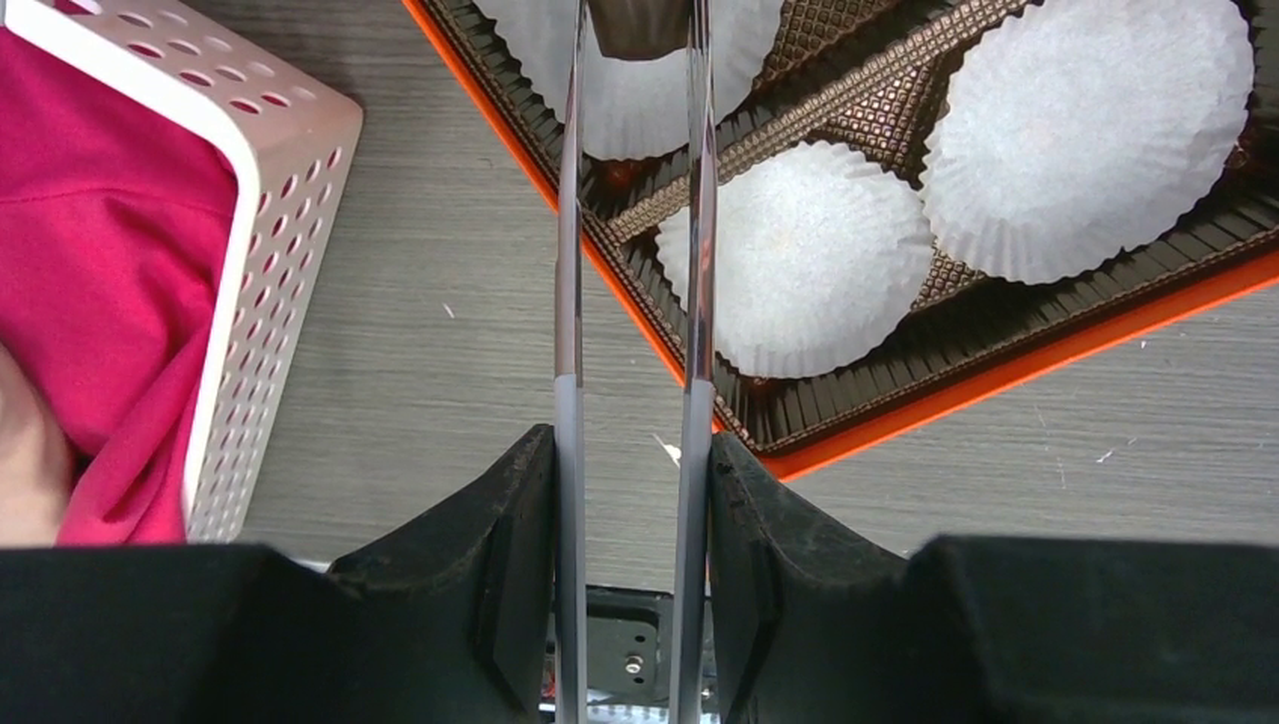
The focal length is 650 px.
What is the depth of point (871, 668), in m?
0.050
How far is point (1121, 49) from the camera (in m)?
0.197
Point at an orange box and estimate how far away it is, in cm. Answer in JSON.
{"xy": [863, 61], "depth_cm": 17.9}
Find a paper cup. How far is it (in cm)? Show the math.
Location: (1080, 142)
Edges: (926, 141), (1234, 141)
Span in pixels = 1234 − 926 = 308 px
True span ≈ 9.4 cm
Distance from the camera = focal length × true span ÷ span in pixels = 650 × 9.4 ÷ 308 = 19.8 cm
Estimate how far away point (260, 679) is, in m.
0.037
